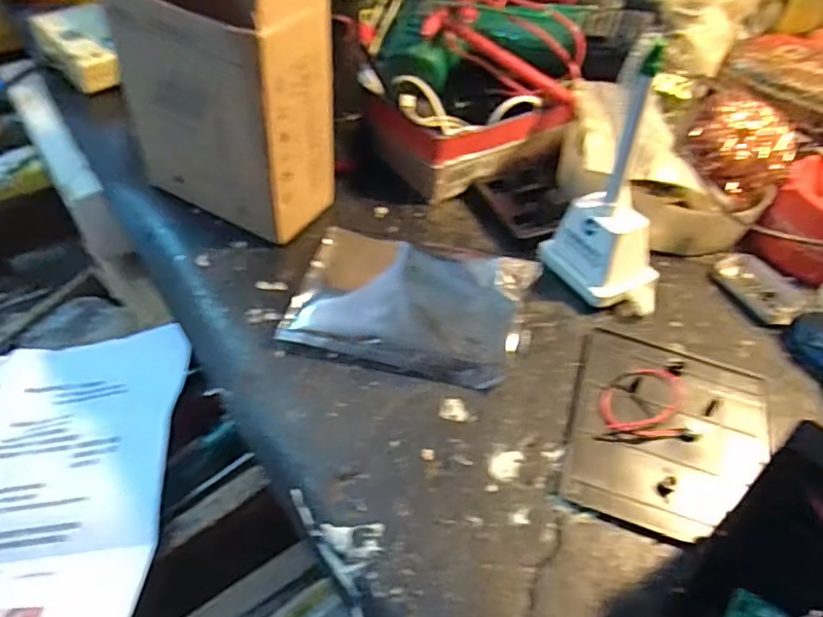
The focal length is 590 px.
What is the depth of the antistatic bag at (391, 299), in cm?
33.4
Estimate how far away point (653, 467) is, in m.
0.29
